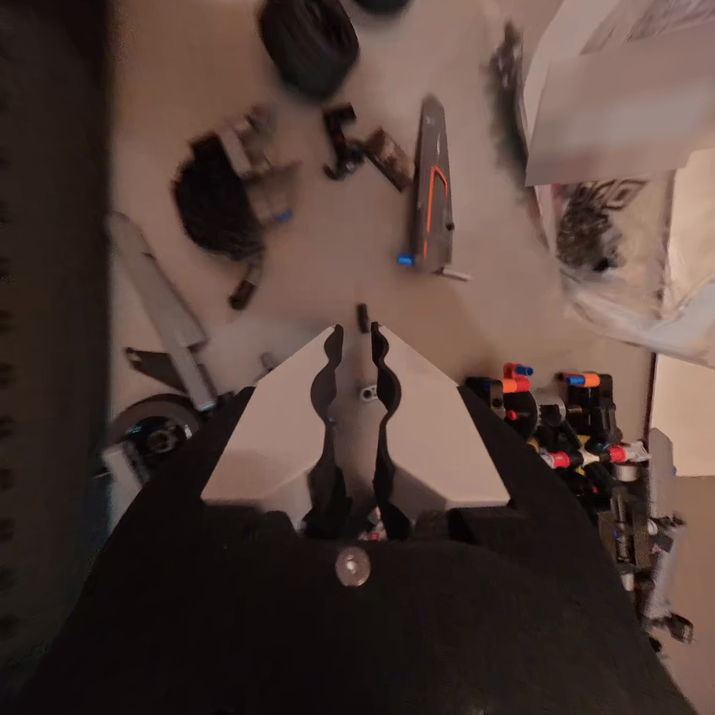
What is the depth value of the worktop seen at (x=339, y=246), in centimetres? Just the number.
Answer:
16.7
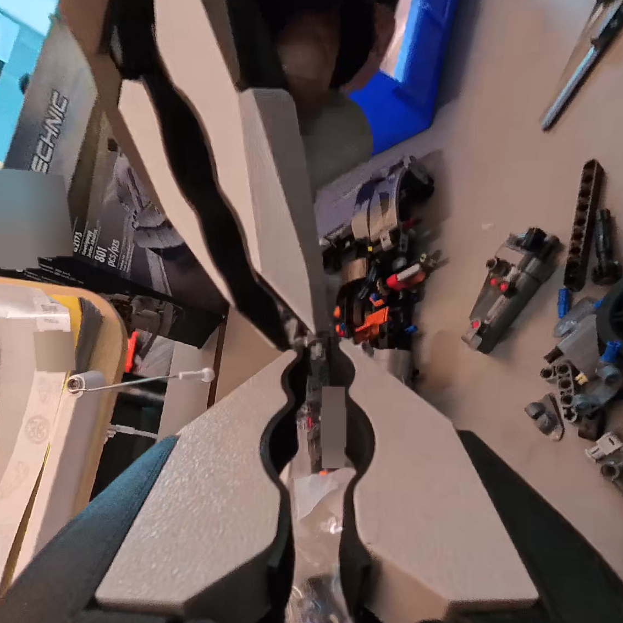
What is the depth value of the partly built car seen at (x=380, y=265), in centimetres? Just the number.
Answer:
32.4
